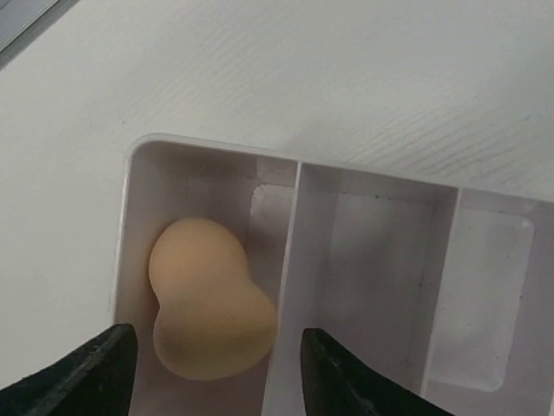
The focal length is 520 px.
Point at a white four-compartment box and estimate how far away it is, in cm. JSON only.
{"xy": [509, 218], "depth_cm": 24.5}
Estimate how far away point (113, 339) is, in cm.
13.3
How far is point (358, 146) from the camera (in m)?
0.263
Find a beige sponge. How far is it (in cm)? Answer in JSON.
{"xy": [207, 304], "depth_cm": 16.2}
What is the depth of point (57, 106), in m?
0.312
